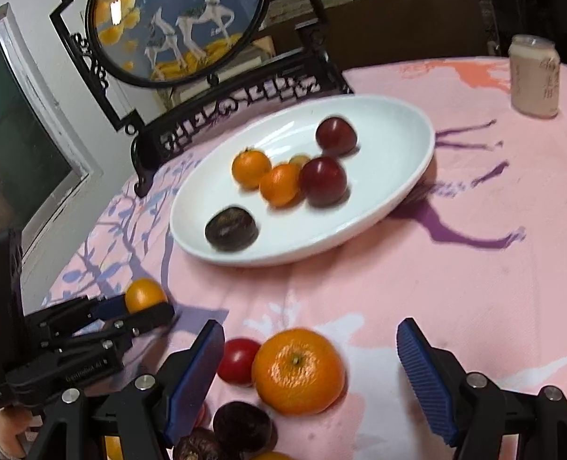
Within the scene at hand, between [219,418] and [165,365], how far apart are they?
0.204 feet

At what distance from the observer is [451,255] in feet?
0.517

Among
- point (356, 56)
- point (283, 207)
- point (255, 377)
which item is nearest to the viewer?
point (255, 377)

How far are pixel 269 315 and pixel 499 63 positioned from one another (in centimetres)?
54.9

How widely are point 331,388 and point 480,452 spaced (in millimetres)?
80

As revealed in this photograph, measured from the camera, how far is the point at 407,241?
18.1 cm

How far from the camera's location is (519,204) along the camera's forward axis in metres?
0.155

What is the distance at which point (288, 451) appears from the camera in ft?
0.384

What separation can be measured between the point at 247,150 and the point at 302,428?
0.242m

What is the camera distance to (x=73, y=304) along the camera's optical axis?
19.5 cm

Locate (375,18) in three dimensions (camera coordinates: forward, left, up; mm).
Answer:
(797, -306, 778)

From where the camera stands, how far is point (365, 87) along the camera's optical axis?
0.411 m

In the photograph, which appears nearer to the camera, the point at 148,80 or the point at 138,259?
the point at 138,259

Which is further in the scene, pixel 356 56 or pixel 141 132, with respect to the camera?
pixel 356 56

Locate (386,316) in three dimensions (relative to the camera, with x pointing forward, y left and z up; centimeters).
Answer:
(15.1, -5.8, -4.9)

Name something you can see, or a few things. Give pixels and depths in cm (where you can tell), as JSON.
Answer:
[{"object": "red tomato", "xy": [238, 359], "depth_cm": 14.3}, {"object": "drink can", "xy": [533, 77]}]

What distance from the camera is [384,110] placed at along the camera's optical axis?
274 millimetres

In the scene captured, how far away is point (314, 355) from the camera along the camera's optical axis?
0.121 metres
